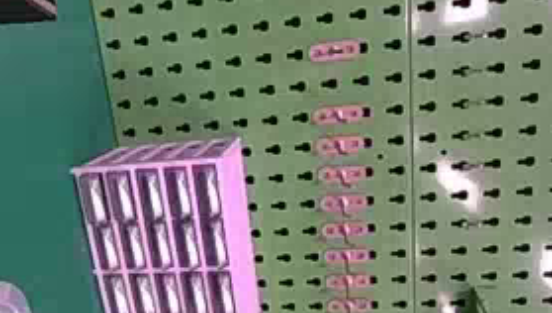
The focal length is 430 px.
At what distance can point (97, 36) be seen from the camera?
0.70 meters

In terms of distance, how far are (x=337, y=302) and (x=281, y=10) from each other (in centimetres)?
51.3

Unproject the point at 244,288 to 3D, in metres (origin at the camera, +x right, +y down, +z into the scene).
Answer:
(-0.051, 0.209, 0.671)

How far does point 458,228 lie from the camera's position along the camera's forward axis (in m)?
0.73

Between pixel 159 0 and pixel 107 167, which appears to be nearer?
pixel 107 167

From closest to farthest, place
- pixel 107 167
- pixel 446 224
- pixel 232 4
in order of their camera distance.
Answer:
pixel 107 167 < pixel 232 4 < pixel 446 224

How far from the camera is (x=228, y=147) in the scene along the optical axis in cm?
64.1

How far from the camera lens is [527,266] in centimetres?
73.2

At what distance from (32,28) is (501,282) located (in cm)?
82.3

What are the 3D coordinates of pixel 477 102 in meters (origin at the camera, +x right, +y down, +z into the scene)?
(0.311, -0.084, 0.677)

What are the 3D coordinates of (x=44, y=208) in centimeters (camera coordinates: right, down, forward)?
(-29.8, 6.8, 53.2)

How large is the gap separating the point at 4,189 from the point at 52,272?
0.13 m

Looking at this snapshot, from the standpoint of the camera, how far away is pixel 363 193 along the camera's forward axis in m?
0.73

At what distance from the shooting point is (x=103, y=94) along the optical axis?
27.81 inches

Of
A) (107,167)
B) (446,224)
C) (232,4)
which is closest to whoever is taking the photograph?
(107,167)

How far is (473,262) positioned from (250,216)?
39.0 centimetres

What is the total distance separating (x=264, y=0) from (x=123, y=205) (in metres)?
0.37

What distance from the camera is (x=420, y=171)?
0.71 meters

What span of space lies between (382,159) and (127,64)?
45.2cm

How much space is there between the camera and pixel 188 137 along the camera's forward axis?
2.391ft

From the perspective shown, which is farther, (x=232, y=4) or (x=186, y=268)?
(x=232, y=4)

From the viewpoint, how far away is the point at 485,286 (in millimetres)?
747

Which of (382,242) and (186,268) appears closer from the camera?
(186,268)
